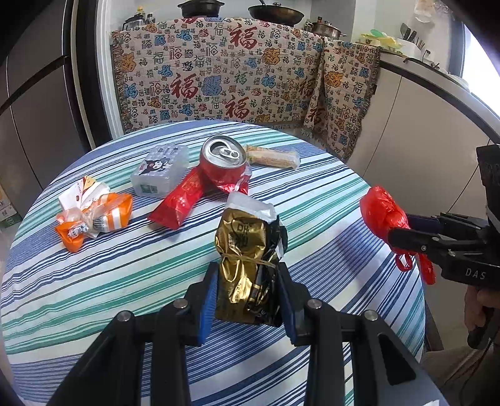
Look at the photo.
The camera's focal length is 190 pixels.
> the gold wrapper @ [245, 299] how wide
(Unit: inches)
~1.2 inches
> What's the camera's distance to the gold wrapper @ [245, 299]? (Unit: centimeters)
~9.8 centimeters
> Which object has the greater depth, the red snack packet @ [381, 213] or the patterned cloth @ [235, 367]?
the red snack packet
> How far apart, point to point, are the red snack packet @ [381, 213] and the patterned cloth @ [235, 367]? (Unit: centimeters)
~18.3 centimeters
